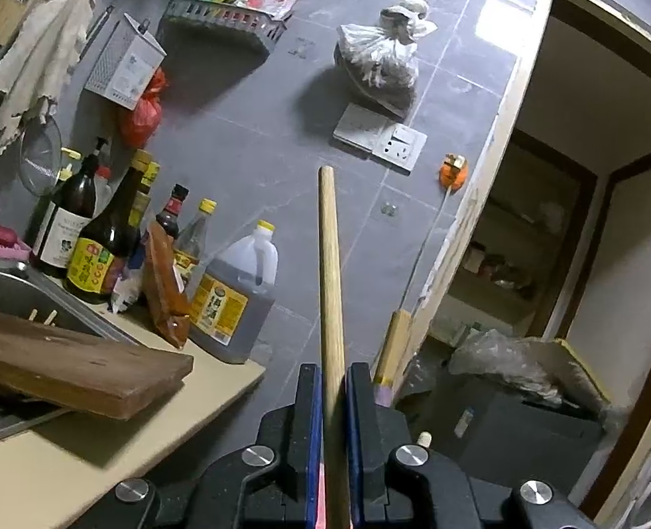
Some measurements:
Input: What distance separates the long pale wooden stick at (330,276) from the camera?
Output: 6.0 in
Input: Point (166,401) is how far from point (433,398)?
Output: 49.8 in
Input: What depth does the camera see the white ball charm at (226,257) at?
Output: No white ball charm in view, so I can't say.
